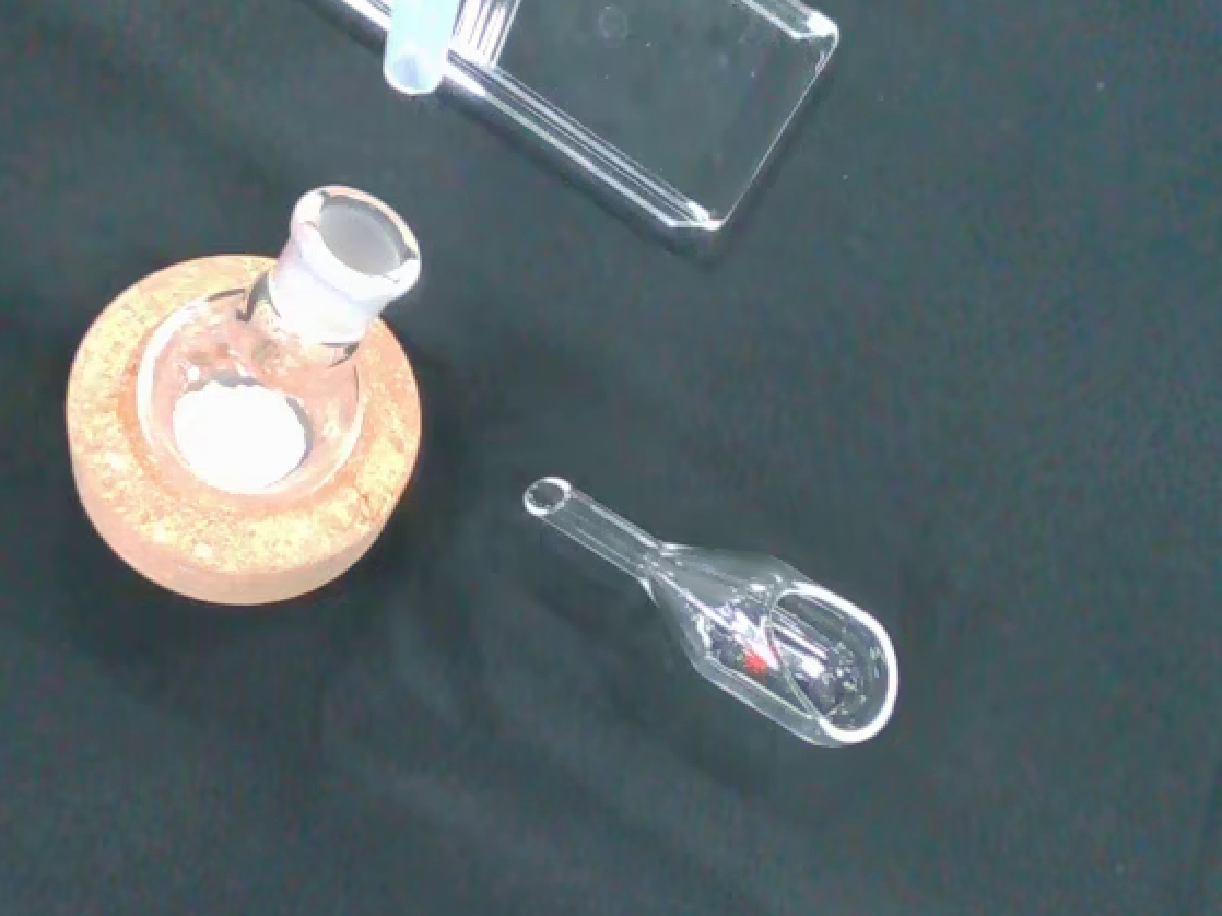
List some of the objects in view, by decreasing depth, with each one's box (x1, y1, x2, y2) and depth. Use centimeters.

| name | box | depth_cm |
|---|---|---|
| clear glass funnel | [525, 477, 898, 748] | 34.4 |
| glass round-bottom flask | [136, 188, 420, 498] | 29.9 |

